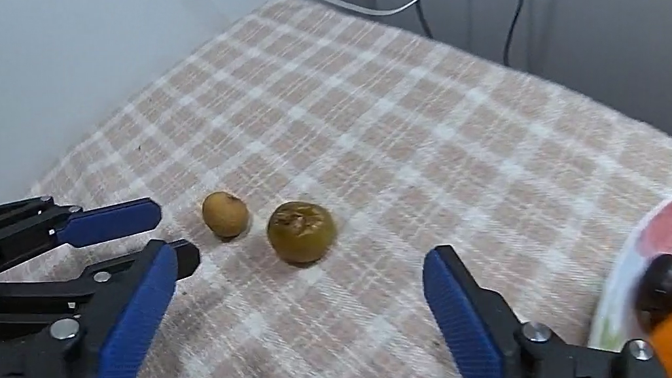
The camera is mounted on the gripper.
**Is the brown fruit at <301, 231> more than 20 mm in width? Reply YES or NO.**
YES

**What's the depth of the brown fruit at <301, 231> in this frame? A rough figure will do.**
Judging by eye, the brown fruit at <301, 231> is 195 mm from the camera.

